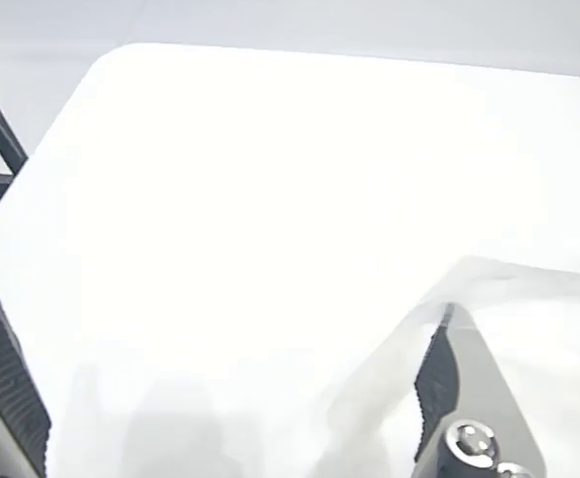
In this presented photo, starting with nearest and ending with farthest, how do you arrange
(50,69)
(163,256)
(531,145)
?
1. (163,256)
2. (531,145)
3. (50,69)

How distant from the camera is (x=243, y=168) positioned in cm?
25.4

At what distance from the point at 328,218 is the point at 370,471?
0.117 m

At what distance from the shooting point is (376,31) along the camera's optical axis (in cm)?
144.9

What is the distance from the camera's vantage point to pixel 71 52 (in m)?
1.396

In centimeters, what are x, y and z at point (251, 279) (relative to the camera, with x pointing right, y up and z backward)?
(-1.7, -1.9, -21.3)

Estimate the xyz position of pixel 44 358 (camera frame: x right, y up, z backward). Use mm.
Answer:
(-107, -52, -187)

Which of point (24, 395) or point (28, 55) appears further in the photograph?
point (28, 55)

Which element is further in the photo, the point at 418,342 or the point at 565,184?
the point at 565,184

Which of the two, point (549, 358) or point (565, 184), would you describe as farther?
point (565, 184)

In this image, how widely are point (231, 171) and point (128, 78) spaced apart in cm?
11.3

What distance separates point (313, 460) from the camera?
6.57 inches

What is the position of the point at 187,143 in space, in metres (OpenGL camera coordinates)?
(-0.058, 0.055, -0.266)

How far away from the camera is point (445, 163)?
255mm

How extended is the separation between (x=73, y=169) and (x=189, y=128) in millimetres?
72

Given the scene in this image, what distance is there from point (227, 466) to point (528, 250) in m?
0.162

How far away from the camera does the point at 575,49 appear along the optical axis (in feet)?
4.632

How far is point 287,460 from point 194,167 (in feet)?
0.521

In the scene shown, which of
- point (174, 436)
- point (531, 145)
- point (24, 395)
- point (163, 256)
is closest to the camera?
point (24, 395)

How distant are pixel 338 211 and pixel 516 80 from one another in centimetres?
14.3

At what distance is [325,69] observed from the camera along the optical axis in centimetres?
30.2

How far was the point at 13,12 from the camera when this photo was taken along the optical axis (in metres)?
1.549

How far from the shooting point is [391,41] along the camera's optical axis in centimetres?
141.9
